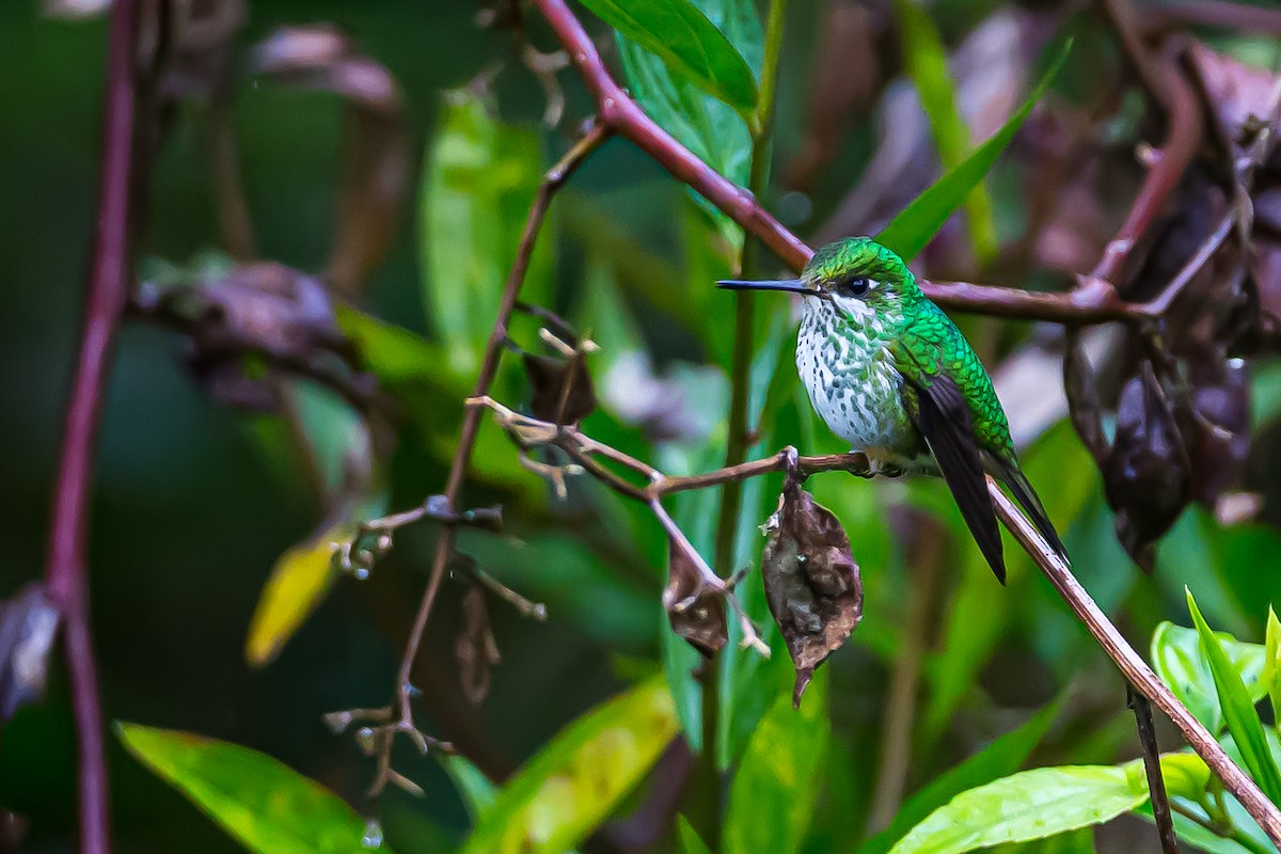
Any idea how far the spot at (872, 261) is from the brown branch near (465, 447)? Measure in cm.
About 9 cm apart.
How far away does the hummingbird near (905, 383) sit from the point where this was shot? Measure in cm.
Depth: 34 cm.
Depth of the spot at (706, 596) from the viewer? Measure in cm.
Roughly 31 cm from the viewpoint.
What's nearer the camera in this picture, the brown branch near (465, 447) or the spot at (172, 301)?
The brown branch near (465, 447) is closest.
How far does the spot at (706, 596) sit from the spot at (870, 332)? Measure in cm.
Roughly 7 cm in a straight line.
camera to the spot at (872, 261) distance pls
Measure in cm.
Close to 34 cm.
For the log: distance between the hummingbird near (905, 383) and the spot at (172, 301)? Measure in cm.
Close to 25 cm.
